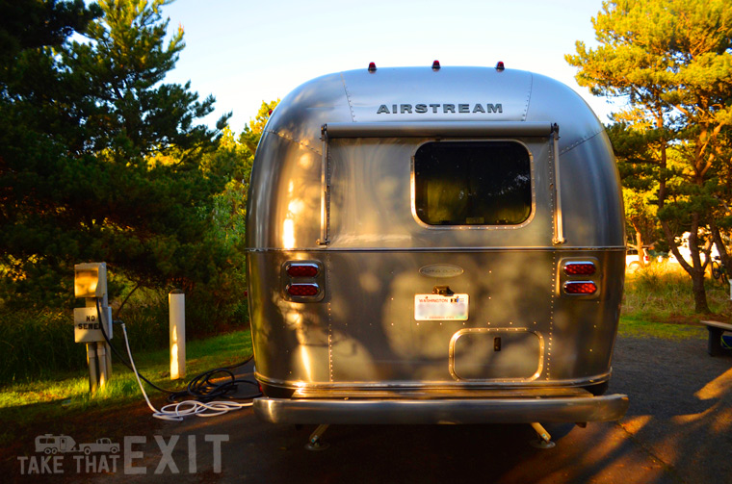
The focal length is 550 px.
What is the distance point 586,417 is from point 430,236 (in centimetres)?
142

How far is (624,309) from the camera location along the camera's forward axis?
1313 centimetres

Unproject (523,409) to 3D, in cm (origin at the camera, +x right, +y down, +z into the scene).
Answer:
(92, 98, 323)

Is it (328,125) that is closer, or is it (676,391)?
(328,125)

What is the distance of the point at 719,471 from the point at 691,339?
21.3ft

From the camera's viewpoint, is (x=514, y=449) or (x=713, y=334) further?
(x=713, y=334)

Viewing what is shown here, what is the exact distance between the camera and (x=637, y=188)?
1218cm

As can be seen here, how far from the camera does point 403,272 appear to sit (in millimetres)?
3553

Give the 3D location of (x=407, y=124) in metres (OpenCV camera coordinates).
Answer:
(0.28, -0.77, 3.62)

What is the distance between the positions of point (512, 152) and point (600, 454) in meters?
2.38

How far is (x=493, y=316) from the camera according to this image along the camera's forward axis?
355 centimetres

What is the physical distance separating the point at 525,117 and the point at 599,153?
568mm

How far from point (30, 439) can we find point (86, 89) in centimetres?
1094

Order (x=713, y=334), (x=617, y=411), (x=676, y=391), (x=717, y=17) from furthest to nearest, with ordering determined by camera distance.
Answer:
(x=717, y=17) → (x=713, y=334) → (x=676, y=391) → (x=617, y=411)

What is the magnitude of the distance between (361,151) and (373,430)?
97.7 inches

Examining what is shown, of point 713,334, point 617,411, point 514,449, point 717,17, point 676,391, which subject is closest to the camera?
point 617,411

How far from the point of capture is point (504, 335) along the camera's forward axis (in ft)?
11.7

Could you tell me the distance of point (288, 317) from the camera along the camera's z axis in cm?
358

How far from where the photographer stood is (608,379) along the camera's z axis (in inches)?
147

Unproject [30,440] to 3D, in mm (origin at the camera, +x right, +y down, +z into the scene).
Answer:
(-2807, 1659, 4602)

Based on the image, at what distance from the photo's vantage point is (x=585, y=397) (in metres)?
3.30

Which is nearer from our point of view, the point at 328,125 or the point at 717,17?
the point at 328,125

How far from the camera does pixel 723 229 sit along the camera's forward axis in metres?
12.7
